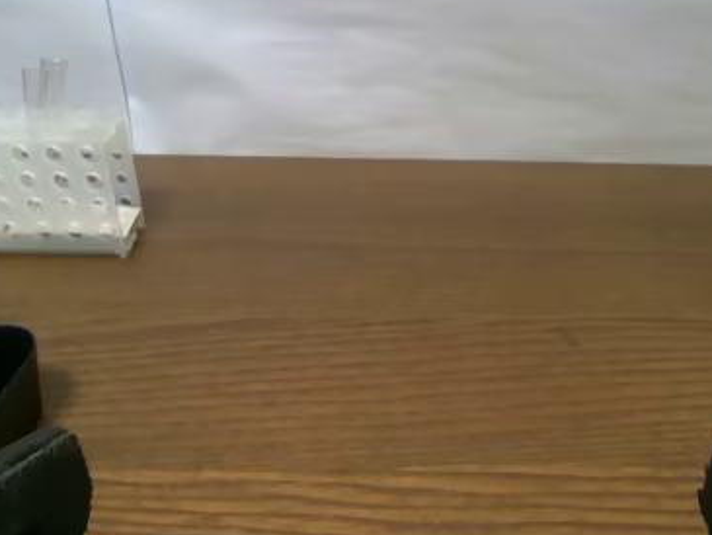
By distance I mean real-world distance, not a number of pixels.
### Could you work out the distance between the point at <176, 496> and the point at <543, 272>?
29.2 cm

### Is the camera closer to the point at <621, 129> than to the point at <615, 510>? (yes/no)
No

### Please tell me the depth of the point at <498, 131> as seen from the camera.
61.7 cm

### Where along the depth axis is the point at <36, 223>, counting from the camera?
46.2 cm

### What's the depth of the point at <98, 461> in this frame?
31.5 cm

